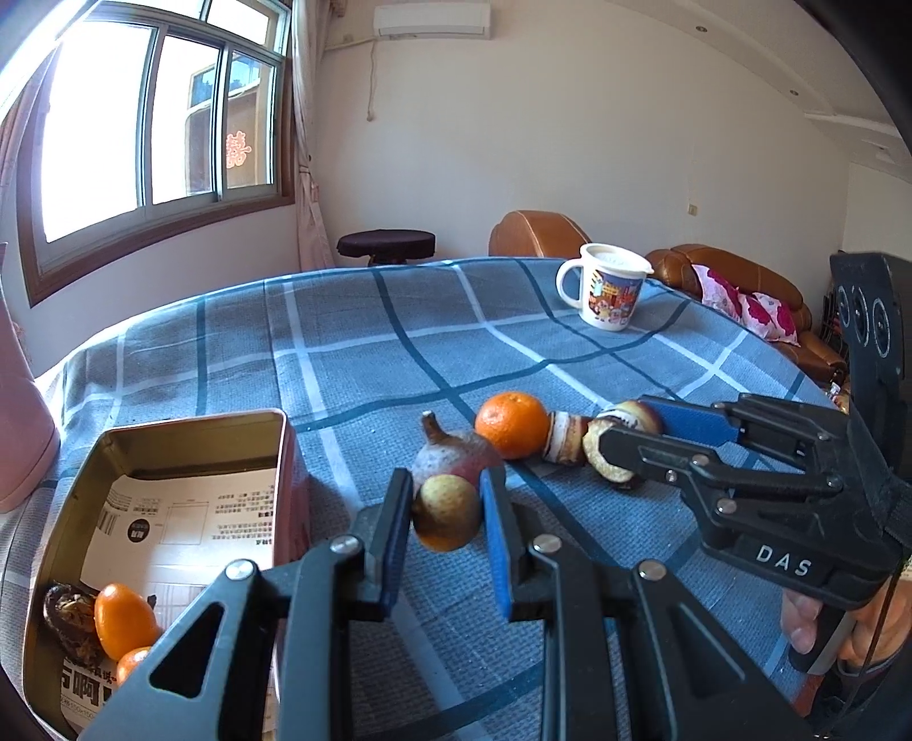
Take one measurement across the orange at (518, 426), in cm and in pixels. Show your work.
Physical size ≈ 4.6 cm
Opposite edges: (490, 398), (541, 450)
Size in pixels = √((541 − 490)² + (450 − 398)²) = 73 px
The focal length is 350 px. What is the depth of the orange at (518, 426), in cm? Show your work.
Distance from the camera = focal length × physical size / size in pixels = 350 × 4.6 / 73 = 22.1 cm
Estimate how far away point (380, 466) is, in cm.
21.2
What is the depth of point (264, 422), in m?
0.178
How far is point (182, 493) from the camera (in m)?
0.169
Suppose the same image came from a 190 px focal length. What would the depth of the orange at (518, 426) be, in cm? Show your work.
Distance from the camera = focal length × physical size / size in pixels = 190 × 4.6 / 73 = 12.0 cm
